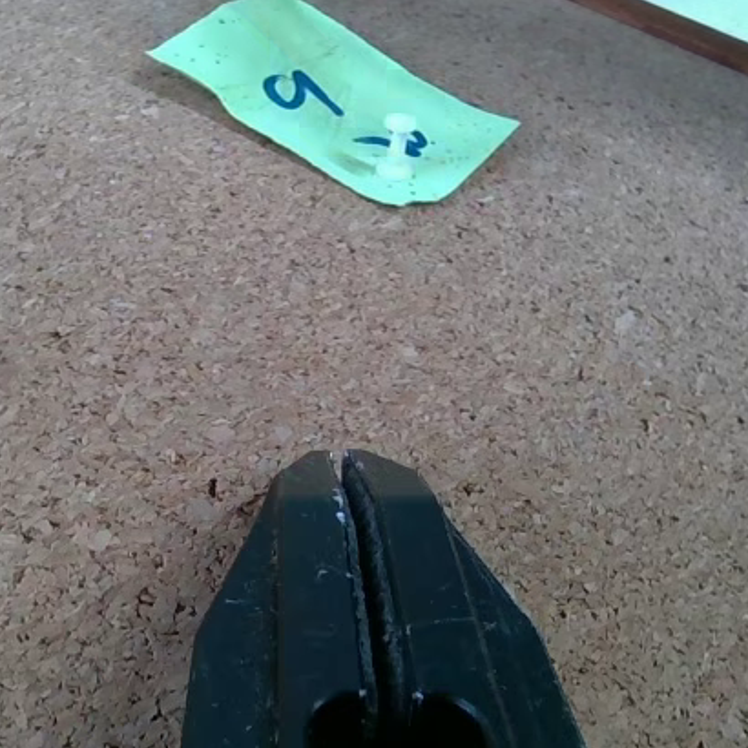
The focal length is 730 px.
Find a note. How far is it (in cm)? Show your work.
Position in the image: (334, 93)
Opposite edges: (200, 20), (470, 176)
Apparent size = sqrt((470 - 200)**2 + (176 - 20)**2) = 312 px
Real size ~ 7.7 cm
Distance from the camera = focal length * real size / apparent size = 730 * 7.7 / 312 = 18.0 cm
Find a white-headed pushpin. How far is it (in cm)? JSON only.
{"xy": [396, 148], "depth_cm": 16.4}
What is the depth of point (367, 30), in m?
0.204
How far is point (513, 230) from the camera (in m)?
0.154
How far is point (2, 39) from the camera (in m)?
0.173
